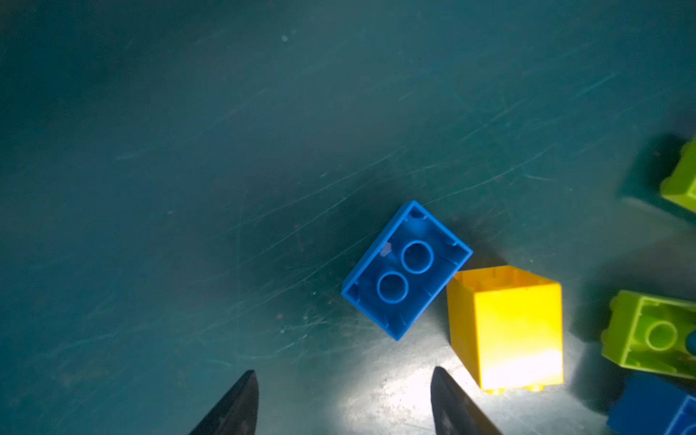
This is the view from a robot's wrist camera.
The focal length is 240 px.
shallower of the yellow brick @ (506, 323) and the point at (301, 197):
yellow brick @ (506, 323)
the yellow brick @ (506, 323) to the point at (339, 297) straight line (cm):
7.4
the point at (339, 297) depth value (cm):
12.9
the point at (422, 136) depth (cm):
11.8
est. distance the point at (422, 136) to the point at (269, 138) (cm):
7.6
